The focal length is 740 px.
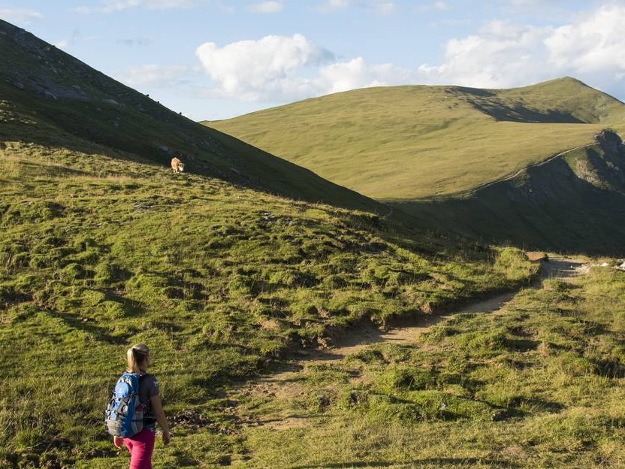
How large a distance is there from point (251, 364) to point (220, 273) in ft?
23.1

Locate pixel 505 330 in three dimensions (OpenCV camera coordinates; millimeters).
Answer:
(5721, 2858, 22455)

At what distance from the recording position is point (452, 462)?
525 inches

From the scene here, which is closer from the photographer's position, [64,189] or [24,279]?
[24,279]

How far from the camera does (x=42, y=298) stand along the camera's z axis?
22504mm

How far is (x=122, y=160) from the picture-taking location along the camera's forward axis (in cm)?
4762

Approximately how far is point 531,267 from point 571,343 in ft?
42.5

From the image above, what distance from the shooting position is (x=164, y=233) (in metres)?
28.8

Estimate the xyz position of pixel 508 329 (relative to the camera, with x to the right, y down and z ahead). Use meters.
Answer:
(5.87, 2.88, 22.78)

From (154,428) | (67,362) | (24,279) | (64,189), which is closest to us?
(154,428)

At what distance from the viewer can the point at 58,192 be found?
1291 inches

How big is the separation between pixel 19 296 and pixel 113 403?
1323cm

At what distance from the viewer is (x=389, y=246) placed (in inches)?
1255

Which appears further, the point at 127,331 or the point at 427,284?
the point at 427,284

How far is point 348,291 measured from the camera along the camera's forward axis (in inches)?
1015

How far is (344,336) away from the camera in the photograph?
22486mm

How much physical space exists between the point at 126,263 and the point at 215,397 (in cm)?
1001

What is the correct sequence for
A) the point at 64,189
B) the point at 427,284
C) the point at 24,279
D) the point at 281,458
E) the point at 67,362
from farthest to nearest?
the point at 64,189 → the point at 427,284 → the point at 24,279 → the point at 67,362 → the point at 281,458

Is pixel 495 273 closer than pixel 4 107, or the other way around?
pixel 495 273

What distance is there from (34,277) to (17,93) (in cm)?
5321

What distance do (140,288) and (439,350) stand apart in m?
9.80

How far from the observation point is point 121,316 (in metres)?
21.8

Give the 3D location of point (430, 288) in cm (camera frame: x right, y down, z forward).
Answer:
(429, 197, 2744)
